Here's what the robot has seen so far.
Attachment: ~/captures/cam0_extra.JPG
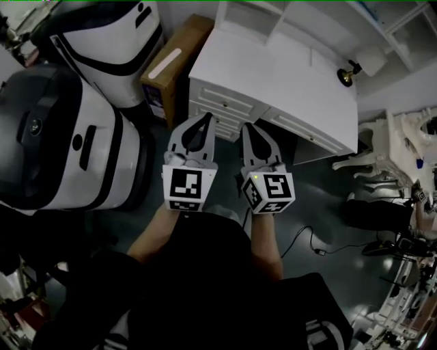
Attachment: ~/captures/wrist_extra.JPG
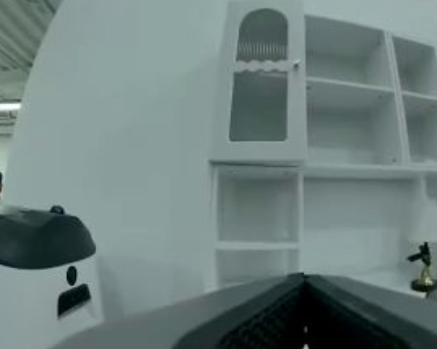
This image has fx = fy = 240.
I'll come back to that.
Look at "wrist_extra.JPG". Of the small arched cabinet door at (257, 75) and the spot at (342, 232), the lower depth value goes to the small arched cabinet door at (257, 75).
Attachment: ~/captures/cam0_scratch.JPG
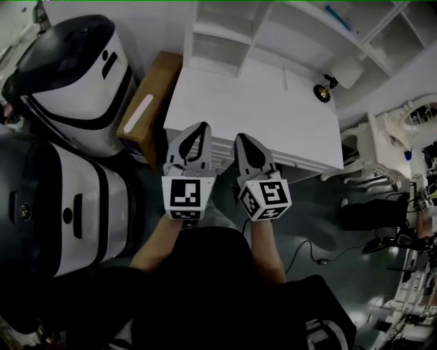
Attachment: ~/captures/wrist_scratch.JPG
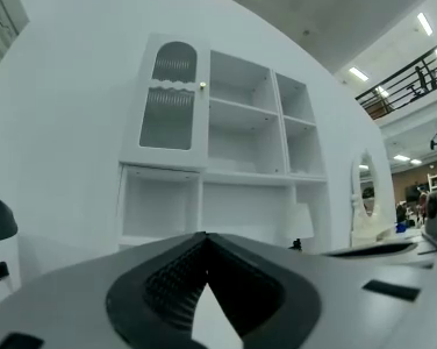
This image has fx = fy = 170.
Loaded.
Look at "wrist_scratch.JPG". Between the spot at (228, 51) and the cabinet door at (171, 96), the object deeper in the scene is the spot at (228, 51).
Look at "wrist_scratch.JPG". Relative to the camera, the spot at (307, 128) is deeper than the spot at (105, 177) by 0.23 m.
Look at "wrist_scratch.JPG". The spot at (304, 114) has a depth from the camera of 1.00 m.
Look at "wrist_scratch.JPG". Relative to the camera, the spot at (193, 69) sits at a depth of 0.67 m.
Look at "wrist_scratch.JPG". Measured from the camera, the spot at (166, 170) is 0.59 m away.
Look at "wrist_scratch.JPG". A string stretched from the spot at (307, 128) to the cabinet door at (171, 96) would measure 0.78 m.
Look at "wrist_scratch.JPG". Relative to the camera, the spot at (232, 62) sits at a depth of 0.83 m.
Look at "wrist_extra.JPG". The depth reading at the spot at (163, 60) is 1.14 m.
